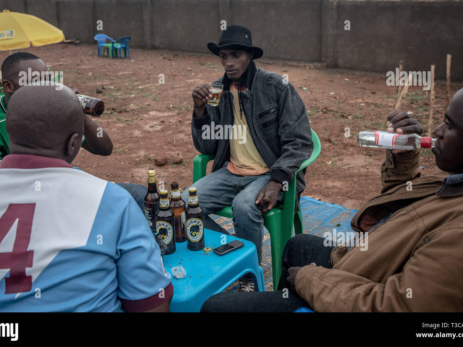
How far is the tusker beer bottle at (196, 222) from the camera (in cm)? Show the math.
Edge pixels: (192, 187), (196, 250)
Real size across the view ≈ 36.0 cm
Size in the image = √((196 - 192)² + (250 - 187)²) = 63 px
Focal length ≈ 440 px
Distance = focal length × real size / size in the image = 440 × 36.0 / 63 = 251.4 cm
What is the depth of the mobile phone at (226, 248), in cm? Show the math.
Edge pixels: (214, 253), (242, 242)
Real size across the view ≈ 16.6 cm
Size in the image = √((242 - 214)² + (253 - 242)²) = 30 px
Distance = focal length × real size / size in the image = 440 × 16.6 / 30 = 243.5 cm
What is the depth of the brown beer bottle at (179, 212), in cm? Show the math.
Edge pixels: (176, 182), (179, 242)
Real size across the view ≈ 35.3 cm
Size in the image = √((179 - 176)² + (242 - 182)²) = 60 px
Distance = focal length × real size / size in the image = 440 × 35.3 / 60 = 258.9 cm
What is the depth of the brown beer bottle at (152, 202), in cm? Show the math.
Edge pixels: (153, 170), (151, 230)
Real size across the view ≈ 35.4 cm
Size in the image = √((153 - 151)² + (230 - 170)²) = 60 px
Distance = focal length × real size / size in the image = 440 × 35.4 / 60 = 259.6 cm
